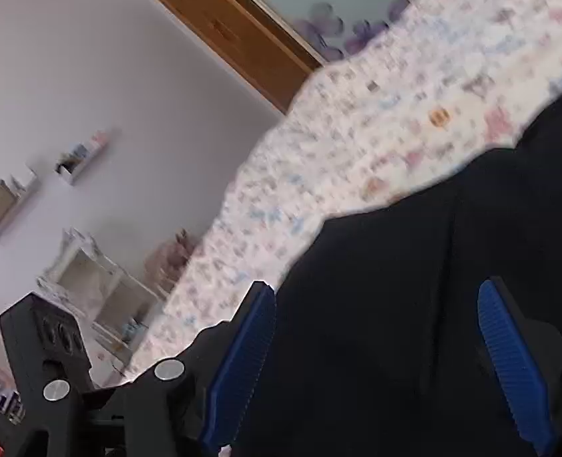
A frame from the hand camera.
what is distance of the point at x=304, y=194 to the camera
A) 118.9 cm
B) 68.2 cm
C) 207.4 cm
B)
what is distance of the point at x=476, y=222 to the camera
A) 20.0 cm
B) 45.6 cm
C) 13.3 cm
D) 30.2 cm
A)
what is distance of the point at x=235, y=129 to the camera
A) 691.2 cm
B) 337.2 cm
B)
what is distance of the point at x=362, y=405 to the camera
A) 11.5 cm
B) 39.0 cm
C) 21.2 cm
C)
what is distance of the point at x=542, y=337 to the camera
A) 4.7 cm
B) 2.9 cm
C) 12.7 cm
D) 7.8 cm
D)
what is distance of the point at x=291, y=59 to the camera
A) 1046.0 cm
B) 642.2 cm
C) 394.3 cm
D) 242.1 cm
D)
Checking: how far is the point at x=179, y=145 from my camera right now?
A) 523.5 cm
B) 306.1 cm
B)
